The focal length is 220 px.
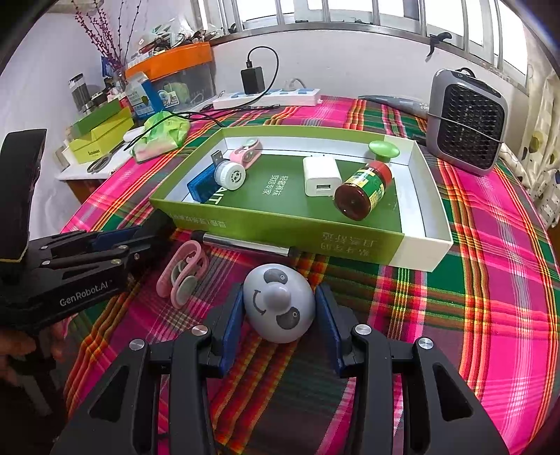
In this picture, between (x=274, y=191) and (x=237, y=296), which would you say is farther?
(x=274, y=191)

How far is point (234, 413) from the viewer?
8.8 cm

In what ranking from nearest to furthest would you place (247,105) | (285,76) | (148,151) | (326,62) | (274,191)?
(274,191), (148,151), (247,105), (326,62), (285,76)

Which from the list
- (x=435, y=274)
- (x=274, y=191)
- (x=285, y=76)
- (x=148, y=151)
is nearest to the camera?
(x=435, y=274)

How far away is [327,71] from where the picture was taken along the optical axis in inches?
18.78

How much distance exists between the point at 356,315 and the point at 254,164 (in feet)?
0.627

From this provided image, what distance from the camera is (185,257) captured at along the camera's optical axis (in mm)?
151

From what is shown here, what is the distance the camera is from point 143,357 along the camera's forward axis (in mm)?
57

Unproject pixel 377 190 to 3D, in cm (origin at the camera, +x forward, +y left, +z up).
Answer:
(15.2, -7.7, 3.4)

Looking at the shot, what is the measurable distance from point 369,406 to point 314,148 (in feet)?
0.806

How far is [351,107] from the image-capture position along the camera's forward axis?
0.367m

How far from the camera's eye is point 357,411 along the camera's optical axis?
4.3 centimetres

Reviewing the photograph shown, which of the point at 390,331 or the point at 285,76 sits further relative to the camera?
the point at 285,76

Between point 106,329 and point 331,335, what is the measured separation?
0.575ft

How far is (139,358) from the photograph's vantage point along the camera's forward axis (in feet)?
0.184

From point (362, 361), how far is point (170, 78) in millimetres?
727

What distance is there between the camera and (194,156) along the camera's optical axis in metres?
0.213

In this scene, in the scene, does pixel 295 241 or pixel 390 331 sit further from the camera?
pixel 295 241

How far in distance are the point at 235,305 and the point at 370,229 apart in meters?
0.085

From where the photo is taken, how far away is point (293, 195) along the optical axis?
0.193 metres

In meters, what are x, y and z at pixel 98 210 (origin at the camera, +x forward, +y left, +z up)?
(0.243, 0.274, 0.038)

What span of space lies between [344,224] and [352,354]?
0.074 meters

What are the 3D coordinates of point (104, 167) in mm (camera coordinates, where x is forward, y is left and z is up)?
(368, 411, 159)
